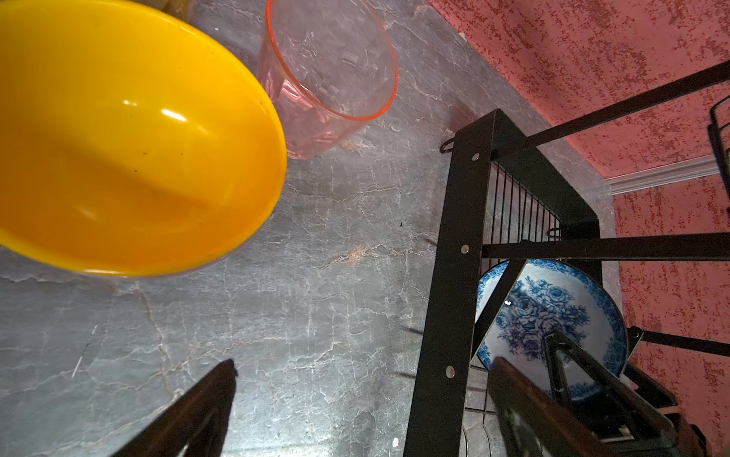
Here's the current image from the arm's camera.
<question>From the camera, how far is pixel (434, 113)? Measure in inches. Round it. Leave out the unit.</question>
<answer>13</answer>
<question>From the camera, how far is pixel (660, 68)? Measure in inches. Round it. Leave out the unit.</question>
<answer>16</answer>
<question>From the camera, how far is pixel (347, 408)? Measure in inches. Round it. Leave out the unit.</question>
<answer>8</answer>
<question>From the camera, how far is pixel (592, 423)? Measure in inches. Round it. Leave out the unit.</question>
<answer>7</answer>
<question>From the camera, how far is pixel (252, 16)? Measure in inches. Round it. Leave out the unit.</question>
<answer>9</answer>
